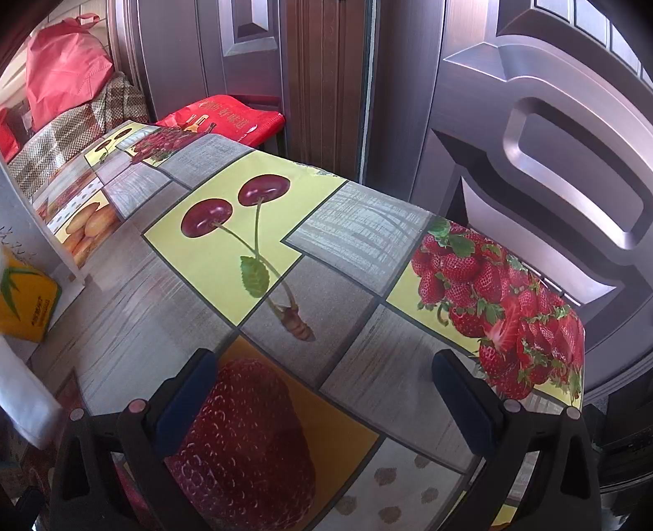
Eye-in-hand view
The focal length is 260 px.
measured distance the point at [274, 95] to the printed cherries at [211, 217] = 0.47 m.
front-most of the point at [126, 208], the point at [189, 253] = The point at [189, 253].
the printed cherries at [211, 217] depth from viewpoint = 0.17 m.
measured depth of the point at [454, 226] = 0.15 m.
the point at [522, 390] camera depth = 0.09 m.
